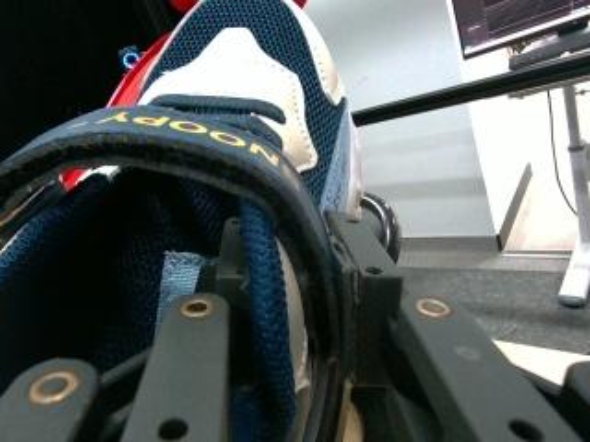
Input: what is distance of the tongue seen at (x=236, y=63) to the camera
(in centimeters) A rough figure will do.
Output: approximately 13cm
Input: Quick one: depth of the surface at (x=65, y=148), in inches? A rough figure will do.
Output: approximately 3in
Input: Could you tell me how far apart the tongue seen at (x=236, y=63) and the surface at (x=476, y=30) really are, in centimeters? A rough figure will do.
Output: approximately 154cm
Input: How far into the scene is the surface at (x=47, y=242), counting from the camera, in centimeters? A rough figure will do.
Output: approximately 8cm
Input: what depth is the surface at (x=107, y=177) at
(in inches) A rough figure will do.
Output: approximately 3in
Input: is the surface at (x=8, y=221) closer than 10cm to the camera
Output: yes
